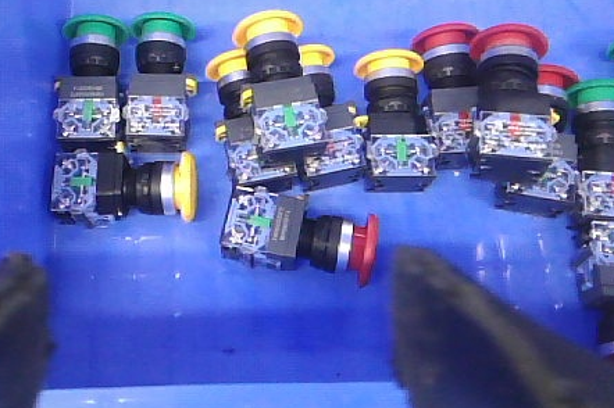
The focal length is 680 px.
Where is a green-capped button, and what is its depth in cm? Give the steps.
Position in the image: (90, 24)
Edges: (66, 23), (128, 33)
Span in the image = sqrt((128 - 66)^2 + (33 - 23)^2) = 63 px
Real span: about 3.6 cm
Distance from the camera = focal length * real span / span in the image = 680 * 3.6 / 63 = 38.9 cm
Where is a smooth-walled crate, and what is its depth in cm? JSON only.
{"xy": [303, 372], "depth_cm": 34.4}
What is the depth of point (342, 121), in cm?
36.8
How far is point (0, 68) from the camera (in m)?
0.31
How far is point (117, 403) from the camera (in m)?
0.19
